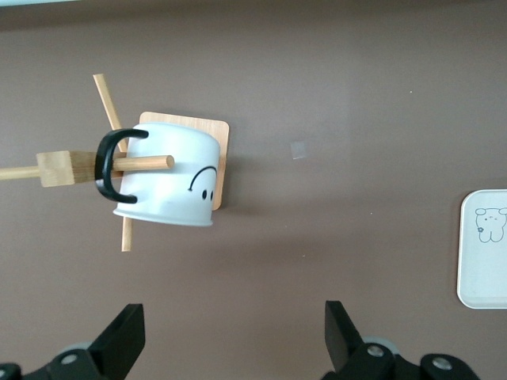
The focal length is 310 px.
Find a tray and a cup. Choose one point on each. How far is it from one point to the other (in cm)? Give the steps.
Tray: at (485, 249), depth: about 54.8 cm
Cup: at (170, 184), depth: about 24.8 cm
Difference in the image plane: about 49.4 cm
Depth difference = 54.8 - 24.8 = 30.0 cm
Distance = sqrt(difference in the image plane^2 + depth difference^2) = sqrt(49.4^2 + 30.0^2) = 57.8 cm
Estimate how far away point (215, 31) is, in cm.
52.9
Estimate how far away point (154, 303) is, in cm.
59.0
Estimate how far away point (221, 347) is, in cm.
59.4
